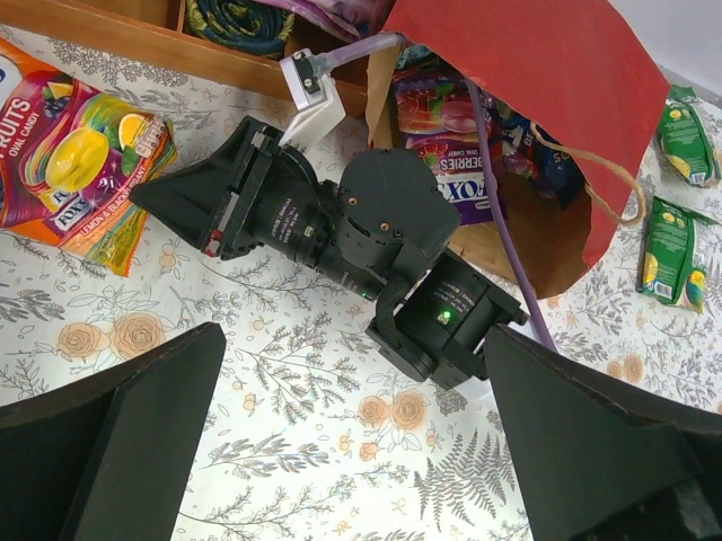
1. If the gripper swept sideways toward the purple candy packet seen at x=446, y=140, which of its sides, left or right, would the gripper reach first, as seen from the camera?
left
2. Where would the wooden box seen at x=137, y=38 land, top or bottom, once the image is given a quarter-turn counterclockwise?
bottom
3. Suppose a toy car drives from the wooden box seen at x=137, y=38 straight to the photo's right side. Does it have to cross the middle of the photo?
yes
